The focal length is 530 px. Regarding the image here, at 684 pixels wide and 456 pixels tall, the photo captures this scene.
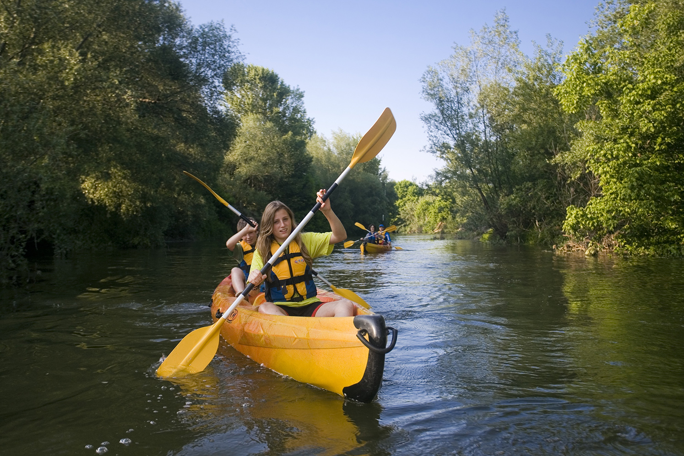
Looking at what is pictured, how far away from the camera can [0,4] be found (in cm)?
773

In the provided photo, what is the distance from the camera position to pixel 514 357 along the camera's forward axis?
3895 millimetres

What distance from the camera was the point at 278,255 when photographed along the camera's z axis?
3.86m

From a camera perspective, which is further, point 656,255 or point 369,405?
point 656,255

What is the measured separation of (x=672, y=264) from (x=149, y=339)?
942 centimetres

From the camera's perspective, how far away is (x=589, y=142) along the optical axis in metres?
11.8

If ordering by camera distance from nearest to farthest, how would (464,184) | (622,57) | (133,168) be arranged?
(622,57) < (133,168) < (464,184)

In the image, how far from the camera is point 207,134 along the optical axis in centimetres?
1428

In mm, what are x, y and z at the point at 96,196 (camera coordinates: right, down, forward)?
(-6148, -785, 13352)

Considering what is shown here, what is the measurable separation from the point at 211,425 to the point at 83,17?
29.6ft

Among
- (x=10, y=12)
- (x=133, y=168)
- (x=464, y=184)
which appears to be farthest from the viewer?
(x=464, y=184)

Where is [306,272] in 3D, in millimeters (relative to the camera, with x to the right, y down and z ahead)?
(-266, 331, 4000)

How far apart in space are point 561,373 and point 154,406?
2.53 m

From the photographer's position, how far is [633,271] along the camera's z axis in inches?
354

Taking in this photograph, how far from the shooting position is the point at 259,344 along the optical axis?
12.3ft

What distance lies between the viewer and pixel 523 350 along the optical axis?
4.07 m

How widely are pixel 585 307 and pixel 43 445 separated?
17.2 ft

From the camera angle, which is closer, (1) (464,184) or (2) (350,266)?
(2) (350,266)

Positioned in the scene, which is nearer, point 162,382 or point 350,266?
point 162,382

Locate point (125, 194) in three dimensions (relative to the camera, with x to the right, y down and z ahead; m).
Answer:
(-5.52, -0.85, 13.59)

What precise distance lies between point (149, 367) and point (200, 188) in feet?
48.2

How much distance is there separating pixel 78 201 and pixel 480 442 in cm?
1352

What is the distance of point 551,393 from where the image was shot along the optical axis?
3072mm
